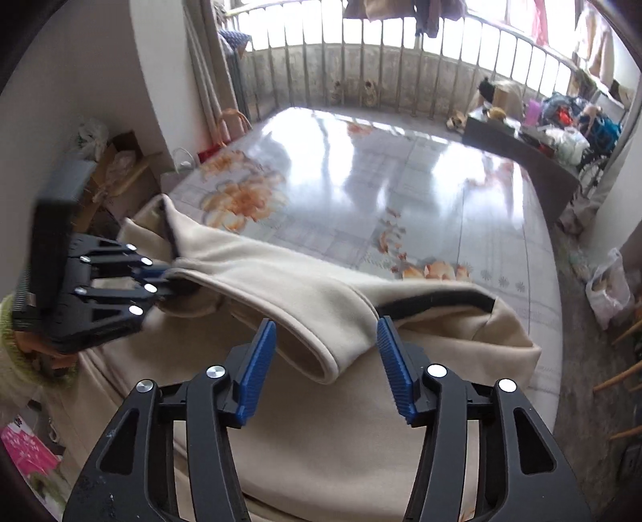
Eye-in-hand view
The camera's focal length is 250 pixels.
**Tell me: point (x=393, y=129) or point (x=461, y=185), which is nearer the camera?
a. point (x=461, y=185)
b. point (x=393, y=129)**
a. point (x=461, y=185)

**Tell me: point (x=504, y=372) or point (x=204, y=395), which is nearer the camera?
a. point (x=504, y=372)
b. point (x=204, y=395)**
b. point (x=204, y=395)

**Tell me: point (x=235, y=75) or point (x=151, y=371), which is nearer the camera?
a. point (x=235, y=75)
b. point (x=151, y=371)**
b. point (x=151, y=371)

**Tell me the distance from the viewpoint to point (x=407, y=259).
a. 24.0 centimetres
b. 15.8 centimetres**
a. 24.0 centimetres

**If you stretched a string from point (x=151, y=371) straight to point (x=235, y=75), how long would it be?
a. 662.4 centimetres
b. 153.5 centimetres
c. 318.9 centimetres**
b. 153.5 centimetres

